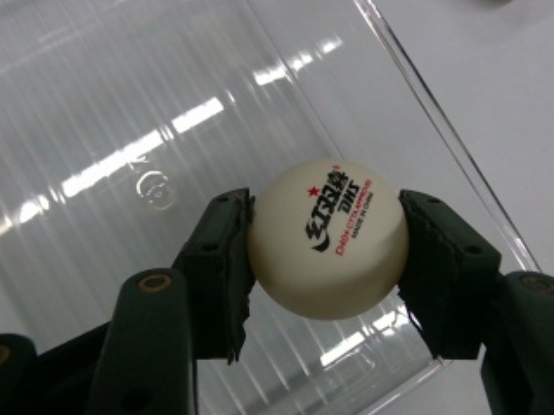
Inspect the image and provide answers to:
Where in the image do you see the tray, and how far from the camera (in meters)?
[52,130], 0.161 meters

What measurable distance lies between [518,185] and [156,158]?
16.3 cm

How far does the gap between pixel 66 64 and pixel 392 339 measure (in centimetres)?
18.3

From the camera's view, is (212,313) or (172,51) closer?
(212,313)

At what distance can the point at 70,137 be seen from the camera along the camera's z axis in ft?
0.53

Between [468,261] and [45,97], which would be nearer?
[468,261]

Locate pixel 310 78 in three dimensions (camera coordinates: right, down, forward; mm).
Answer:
(15, -58, 168)

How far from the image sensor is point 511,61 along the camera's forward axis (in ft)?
0.57

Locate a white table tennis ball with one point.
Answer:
[329,236]

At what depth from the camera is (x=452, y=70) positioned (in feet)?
0.56

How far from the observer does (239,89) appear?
16.5 centimetres

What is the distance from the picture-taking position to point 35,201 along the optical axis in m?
0.16

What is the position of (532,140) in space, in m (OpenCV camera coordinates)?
(0.120, -0.031, 0.171)

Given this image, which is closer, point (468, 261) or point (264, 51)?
point (468, 261)

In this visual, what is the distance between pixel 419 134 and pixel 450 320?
0.12 meters

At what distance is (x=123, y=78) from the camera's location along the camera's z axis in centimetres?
16.3

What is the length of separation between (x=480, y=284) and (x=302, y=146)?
10.7 cm

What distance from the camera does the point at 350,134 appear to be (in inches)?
6.57

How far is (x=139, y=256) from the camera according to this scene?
15.9 centimetres
